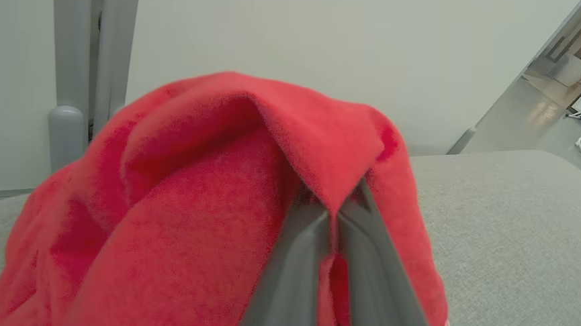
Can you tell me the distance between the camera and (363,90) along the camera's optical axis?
67.5 cm

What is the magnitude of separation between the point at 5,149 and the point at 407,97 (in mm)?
737

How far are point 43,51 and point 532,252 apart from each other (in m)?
0.624

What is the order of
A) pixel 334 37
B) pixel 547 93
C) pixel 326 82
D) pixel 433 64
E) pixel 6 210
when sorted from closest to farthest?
1. pixel 6 210
2. pixel 334 37
3. pixel 326 82
4. pixel 433 64
5. pixel 547 93

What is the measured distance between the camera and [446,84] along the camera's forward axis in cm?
77.1

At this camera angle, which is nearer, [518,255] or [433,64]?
[518,255]

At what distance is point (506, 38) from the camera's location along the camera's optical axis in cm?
72.6

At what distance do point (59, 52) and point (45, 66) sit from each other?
0.026 m

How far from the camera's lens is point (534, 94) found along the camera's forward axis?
2935 mm

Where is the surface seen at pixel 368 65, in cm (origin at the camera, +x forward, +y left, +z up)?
(62.3, -15.3, 19.2)

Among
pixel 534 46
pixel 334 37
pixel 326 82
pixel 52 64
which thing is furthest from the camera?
pixel 534 46

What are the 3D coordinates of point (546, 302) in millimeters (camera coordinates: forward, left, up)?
(304, -248, -137)

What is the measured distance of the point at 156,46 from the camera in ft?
1.481

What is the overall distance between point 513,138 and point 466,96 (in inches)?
54.19

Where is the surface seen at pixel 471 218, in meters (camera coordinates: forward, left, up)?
(0.370, -0.210, -0.065)

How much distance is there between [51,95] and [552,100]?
395.8 centimetres

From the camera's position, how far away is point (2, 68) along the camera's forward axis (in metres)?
0.400

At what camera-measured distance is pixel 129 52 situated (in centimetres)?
44.6

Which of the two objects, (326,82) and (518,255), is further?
(326,82)

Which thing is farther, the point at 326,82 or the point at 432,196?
the point at 326,82

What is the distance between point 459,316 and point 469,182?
236mm

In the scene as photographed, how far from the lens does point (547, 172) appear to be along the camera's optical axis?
1.944ft

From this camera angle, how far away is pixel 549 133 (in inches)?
87.17
